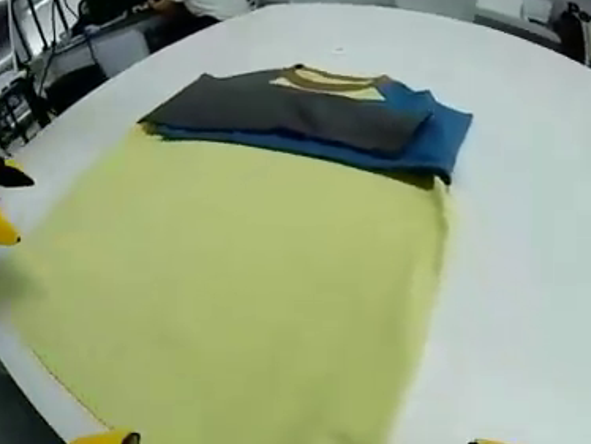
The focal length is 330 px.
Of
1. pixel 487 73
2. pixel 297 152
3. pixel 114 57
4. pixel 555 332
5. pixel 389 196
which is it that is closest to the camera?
pixel 555 332

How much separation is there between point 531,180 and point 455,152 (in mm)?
76

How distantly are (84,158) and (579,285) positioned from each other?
506 millimetres

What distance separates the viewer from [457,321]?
16.1 cm

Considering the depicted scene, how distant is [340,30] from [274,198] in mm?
549

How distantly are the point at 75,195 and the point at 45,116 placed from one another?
2.094 ft

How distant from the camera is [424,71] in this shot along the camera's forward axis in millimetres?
419

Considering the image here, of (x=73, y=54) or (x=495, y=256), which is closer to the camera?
(x=495, y=256)

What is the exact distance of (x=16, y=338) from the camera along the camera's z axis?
0.181 meters

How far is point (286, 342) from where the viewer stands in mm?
164

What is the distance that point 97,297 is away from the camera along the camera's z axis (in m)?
0.198

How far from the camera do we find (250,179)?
0.263m

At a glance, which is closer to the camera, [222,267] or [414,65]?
[222,267]

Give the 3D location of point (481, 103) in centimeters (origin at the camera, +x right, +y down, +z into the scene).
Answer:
(22.3, -15.7, 34.9)

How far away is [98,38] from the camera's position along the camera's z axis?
1.769 metres

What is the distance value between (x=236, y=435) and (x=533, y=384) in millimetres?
159

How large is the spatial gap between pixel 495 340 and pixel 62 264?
314 millimetres

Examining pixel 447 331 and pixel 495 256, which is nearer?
pixel 447 331

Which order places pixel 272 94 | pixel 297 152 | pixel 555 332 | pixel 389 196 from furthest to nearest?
1. pixel 272 94
2. pixel 297 152
3. pixel 389 196
4. pixel 555 332

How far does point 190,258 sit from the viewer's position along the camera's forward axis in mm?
212

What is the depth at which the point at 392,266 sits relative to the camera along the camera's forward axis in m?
0.191

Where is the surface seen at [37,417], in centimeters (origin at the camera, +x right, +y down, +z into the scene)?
(-16.9, 11.4, 13.8)

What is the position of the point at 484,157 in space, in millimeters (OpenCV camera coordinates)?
(170, -67, 267)
